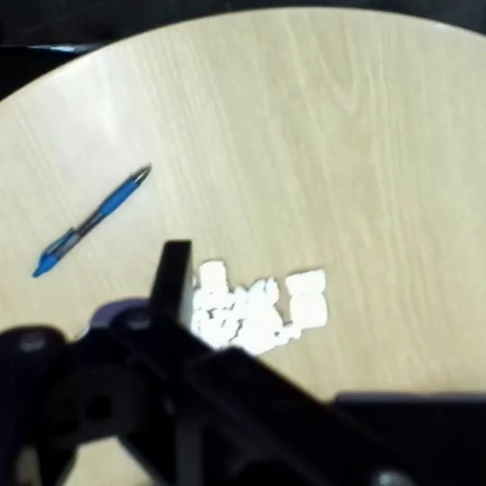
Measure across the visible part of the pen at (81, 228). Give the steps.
Real span ≈ 14.6 cm
Endpoints: (33, 273), (149, 166)
Apparent span = √((149 - 33)² + (273 - 166)²) = 158 px
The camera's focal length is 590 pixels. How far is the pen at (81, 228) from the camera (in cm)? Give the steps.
Depth = focal length · real span / apparent span = 590 · 14.6 / 158 = 54.5 cm
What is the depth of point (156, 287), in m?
0.130
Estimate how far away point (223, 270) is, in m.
0.556
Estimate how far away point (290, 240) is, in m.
0.555
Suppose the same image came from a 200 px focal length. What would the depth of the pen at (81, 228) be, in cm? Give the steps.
Depth = focal length · real span / apparent span = 200 · 14.6 / 158 = 18.5 cm
